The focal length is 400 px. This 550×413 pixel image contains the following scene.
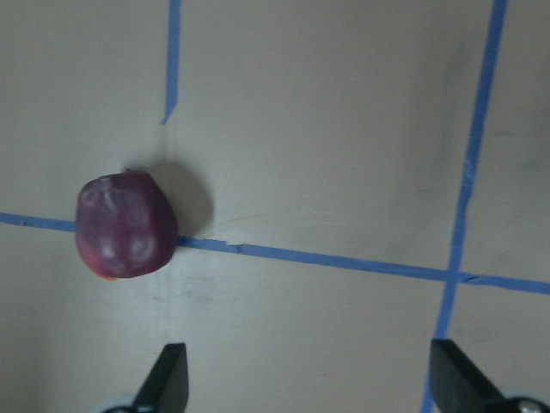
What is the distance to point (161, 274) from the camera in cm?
36.1

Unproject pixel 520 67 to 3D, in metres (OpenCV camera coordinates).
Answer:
(0.178, -0.101, 0.290)

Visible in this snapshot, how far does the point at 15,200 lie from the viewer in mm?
365

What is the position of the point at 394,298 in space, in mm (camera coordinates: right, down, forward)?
(100, 77, 338)

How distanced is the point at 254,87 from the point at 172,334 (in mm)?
234

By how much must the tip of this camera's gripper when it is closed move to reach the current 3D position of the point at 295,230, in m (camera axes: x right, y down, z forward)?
(0.004, -0.038, 0.176)

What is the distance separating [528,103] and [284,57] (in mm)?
186

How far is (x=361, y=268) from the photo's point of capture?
33.6cm

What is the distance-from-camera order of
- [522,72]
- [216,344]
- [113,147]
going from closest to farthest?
[522,72] < [113,147] < [216,344]

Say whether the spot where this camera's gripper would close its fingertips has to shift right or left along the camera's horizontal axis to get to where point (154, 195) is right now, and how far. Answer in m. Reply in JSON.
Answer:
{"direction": "left", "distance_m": 0.104}

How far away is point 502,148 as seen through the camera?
11.93 inches

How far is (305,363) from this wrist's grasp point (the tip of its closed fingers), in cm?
21.8

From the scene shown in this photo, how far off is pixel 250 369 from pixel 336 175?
0.195 m

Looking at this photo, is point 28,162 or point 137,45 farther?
point 28,162

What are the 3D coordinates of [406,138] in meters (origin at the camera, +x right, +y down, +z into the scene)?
(0.100, -0.052, 0.310)

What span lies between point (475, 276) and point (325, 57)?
0.213 m

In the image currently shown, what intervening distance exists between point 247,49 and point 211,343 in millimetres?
258

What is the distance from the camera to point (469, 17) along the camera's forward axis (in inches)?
11.33

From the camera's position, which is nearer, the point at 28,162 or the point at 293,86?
the point at 293,86

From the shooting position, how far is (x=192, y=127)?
33.0 centimetres

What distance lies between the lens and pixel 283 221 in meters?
0.336

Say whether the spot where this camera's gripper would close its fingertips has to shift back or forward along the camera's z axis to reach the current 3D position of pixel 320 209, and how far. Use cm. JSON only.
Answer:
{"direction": "forward", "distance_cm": 17.0}

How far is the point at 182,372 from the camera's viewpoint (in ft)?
0.455

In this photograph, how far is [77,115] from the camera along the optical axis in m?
0.341

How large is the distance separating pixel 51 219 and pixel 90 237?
3.91 inches

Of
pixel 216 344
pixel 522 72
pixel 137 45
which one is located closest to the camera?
pixel 522 72
